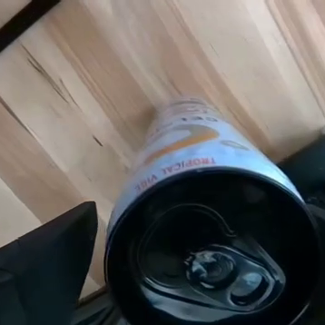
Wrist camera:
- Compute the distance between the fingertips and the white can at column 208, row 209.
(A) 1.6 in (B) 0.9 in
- (A) 1.6 in
